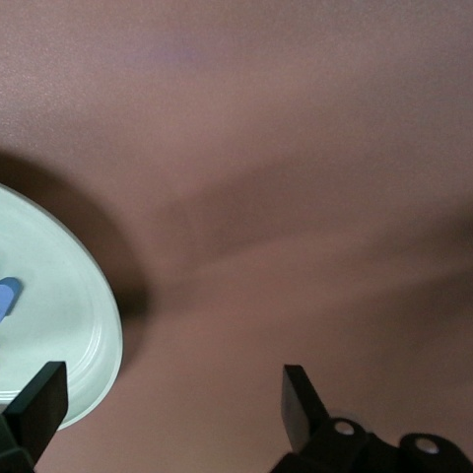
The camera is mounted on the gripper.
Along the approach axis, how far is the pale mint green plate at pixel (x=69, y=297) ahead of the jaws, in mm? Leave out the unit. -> 75
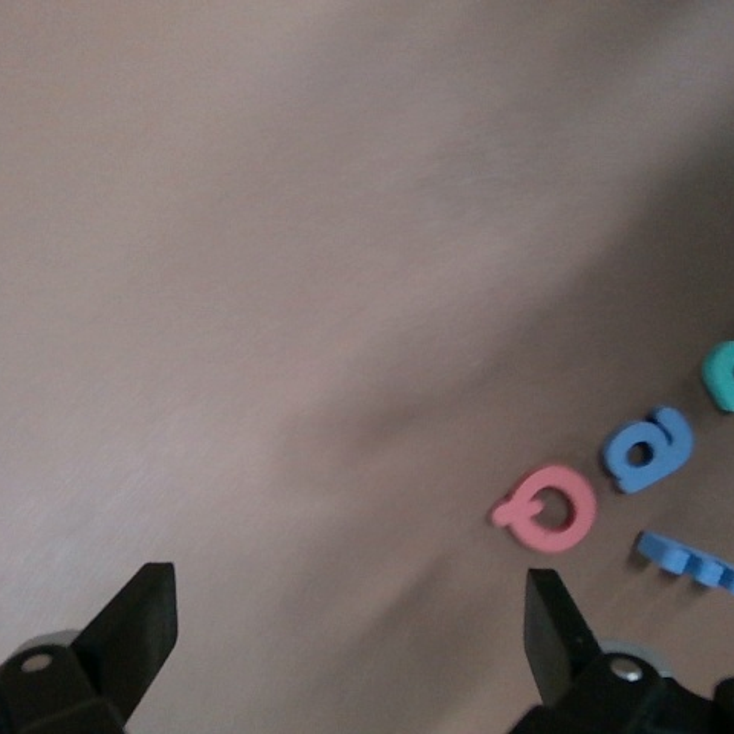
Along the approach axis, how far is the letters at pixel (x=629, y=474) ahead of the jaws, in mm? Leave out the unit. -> 60
